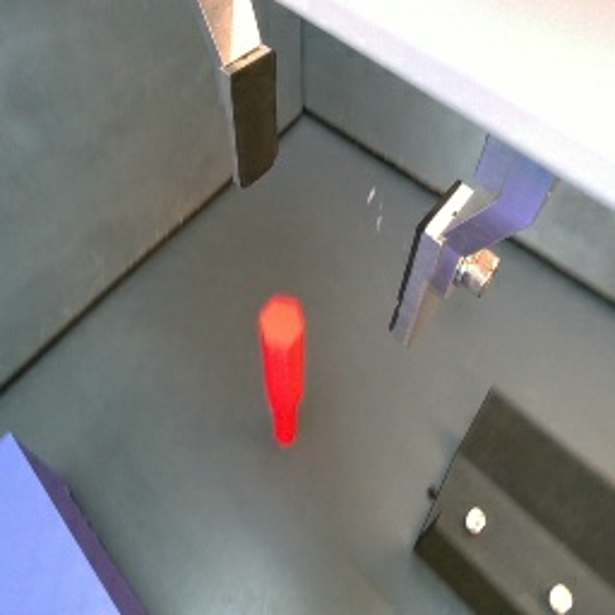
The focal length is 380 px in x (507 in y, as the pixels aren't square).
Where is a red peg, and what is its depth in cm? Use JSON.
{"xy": [282, 323], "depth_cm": 18.2}
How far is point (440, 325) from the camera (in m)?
0.305
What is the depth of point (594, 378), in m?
0.284
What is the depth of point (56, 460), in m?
0.252
